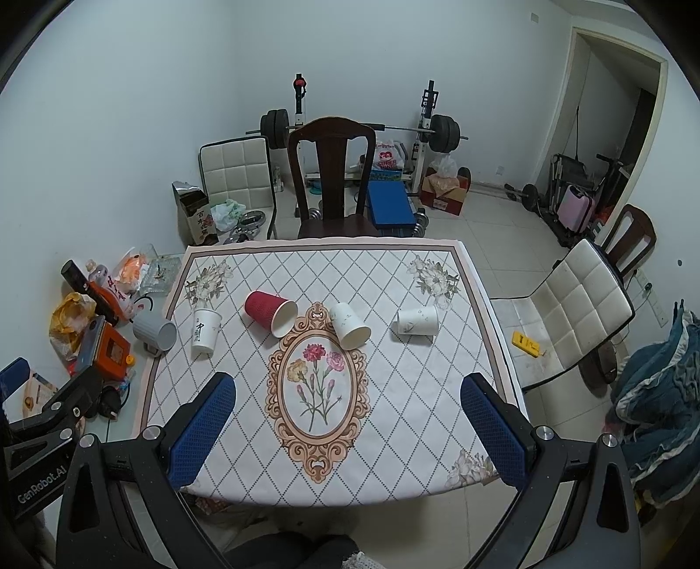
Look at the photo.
Please check if the red ribbed paper cup @ 270,311's width goes beyond 3.2 cm. yes
distance from camera to the grey ribbed mug? Use a full sentence. In camera coordinates, the grey ribbed mug has a depth of 52.3 cm.
Say how far the grey ribbed mug @ 155,331 is from the white marbled paper cup @ 348,325. Use a full sentence. Measured in 3D, the distance from the grey ribbed mug to the white marbled paper cup @ 348,325 is 46.1 cm.
Looking at this photo, what's the depth of the red ribbed paper cup @ 270,311? Use a full sentence. Relative to the camera, the red ribbed paper cup @ 270,311 sits at a depth of 56.6 cm.
